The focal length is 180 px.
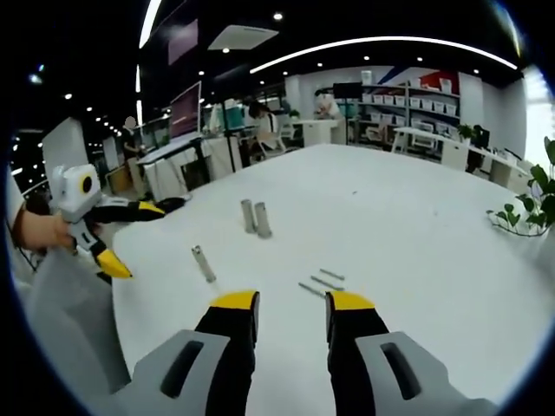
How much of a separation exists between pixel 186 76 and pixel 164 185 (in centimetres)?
376.6

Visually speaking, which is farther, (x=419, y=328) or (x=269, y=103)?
(x=269, y=103)

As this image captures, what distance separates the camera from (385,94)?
3.70m

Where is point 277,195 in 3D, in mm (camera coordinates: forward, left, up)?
(483, 25, 43)

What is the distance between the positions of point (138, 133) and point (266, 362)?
5649 mm

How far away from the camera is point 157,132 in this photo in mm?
3834

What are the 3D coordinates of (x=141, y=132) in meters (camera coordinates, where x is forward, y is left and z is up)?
(3.510, 3.970, 2.182)

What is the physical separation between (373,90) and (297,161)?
16.597 ft

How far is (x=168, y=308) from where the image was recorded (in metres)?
0.20

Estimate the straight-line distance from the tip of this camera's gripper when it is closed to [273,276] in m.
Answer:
0.13

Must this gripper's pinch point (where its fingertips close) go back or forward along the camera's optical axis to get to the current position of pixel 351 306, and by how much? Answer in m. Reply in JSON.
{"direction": "back", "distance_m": 0.045}

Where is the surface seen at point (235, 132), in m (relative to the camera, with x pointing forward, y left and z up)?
(1.797, 0.551, 0.857)

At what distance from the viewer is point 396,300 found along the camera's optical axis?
18.4 centimetres

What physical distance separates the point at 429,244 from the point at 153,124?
5.90 meters

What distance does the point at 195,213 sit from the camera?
1.461 ft

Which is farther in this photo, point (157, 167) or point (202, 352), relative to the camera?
point (157, 167)

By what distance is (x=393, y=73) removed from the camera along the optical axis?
3.41 metres

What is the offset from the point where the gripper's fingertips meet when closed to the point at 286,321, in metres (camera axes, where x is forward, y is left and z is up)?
(0.061, 0.004, -0.066)

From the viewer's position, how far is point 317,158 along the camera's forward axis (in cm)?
78.8

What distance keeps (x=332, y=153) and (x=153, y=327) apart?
35.75 inches

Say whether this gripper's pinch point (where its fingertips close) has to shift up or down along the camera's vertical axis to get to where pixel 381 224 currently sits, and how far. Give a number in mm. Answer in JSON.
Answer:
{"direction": "up", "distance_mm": 38}

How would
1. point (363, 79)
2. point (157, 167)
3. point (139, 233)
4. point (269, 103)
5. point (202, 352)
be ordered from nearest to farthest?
point (202, 352), point (139, 233), point (157, 167), point (363, 79), point (269, 103)

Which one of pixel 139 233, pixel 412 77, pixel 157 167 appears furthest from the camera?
pixel 412 77

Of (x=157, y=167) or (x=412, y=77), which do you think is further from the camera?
(x=412, y=77)

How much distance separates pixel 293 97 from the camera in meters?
5.09

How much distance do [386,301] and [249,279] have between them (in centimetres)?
19.0

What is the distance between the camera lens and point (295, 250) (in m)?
0.30
